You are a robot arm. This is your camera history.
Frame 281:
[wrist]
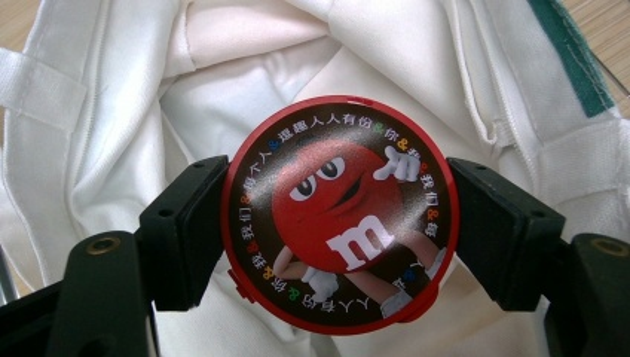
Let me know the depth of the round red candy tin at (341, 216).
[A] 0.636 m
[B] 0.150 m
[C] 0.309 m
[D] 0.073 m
[D]
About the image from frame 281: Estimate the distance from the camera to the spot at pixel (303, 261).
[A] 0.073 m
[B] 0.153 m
[A]
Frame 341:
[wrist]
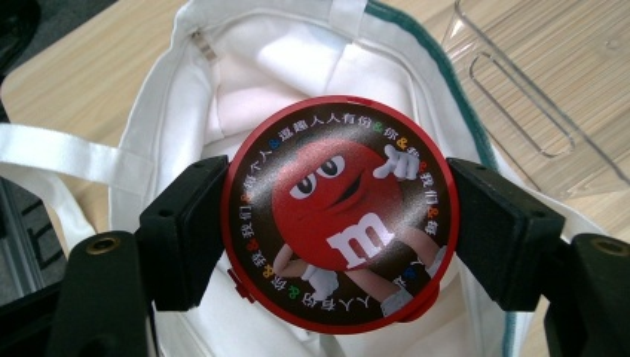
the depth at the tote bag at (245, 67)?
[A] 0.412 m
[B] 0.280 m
[B]
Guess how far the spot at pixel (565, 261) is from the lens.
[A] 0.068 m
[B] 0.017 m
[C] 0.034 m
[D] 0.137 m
[A]
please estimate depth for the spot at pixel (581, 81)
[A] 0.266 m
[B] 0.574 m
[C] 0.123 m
[A]
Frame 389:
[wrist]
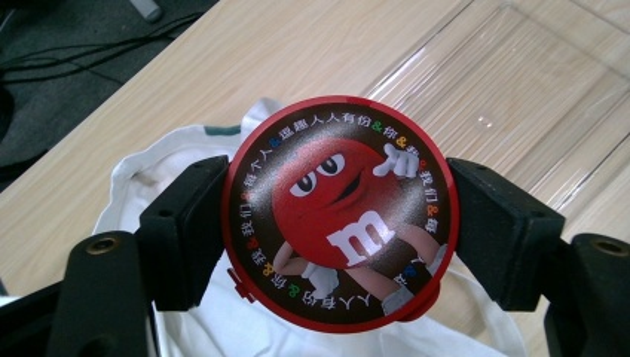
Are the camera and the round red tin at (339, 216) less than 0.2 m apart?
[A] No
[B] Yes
[B]
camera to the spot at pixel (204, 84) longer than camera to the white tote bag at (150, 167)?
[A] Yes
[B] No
[A]
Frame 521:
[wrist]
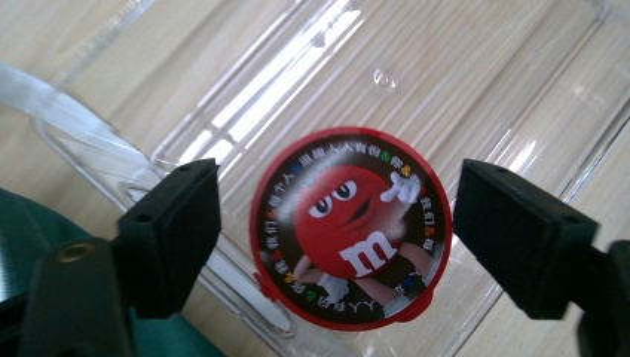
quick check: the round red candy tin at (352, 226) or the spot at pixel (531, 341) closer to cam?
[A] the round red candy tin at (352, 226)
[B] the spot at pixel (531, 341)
[A]
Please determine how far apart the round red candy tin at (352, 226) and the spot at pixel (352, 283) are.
0.015 m.
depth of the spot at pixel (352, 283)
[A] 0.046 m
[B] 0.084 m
[B]
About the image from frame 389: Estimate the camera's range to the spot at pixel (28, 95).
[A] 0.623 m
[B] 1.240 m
[B]
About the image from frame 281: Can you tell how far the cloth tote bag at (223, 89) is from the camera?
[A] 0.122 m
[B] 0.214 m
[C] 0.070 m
[B]
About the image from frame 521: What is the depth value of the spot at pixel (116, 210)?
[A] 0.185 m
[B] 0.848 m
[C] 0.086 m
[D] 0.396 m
[A]
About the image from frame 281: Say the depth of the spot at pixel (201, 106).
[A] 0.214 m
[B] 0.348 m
[A]
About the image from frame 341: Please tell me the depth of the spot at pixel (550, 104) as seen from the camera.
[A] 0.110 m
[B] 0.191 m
[B]
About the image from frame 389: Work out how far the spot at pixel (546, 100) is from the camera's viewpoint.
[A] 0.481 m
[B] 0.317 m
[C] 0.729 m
[B]
